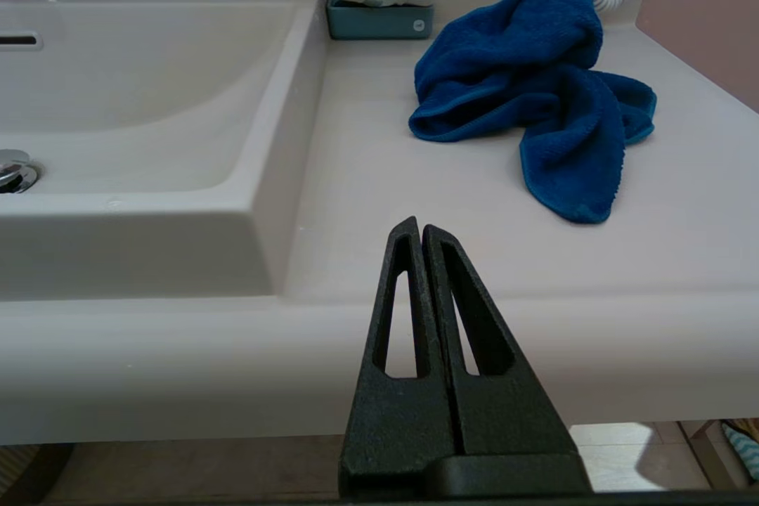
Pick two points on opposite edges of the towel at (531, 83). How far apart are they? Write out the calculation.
Real size ≈ 17.8 cm
Edges: (439, 32), (638, 142)
Apparent size = √((638 - 439)² + (142 - 32)²) = 227 px
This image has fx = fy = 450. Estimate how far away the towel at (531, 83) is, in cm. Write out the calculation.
Depth = focal length × real size / apparent size = 450 × 17.8 / 227 = 35.3 cm
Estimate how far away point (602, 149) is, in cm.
31.6
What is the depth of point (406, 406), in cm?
7.8
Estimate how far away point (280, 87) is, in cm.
29.3
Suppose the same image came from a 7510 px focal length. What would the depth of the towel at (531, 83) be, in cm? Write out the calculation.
Depth = focal length × real size / apparent size = 7510 × 17.8 / 227 = 588.9 cm
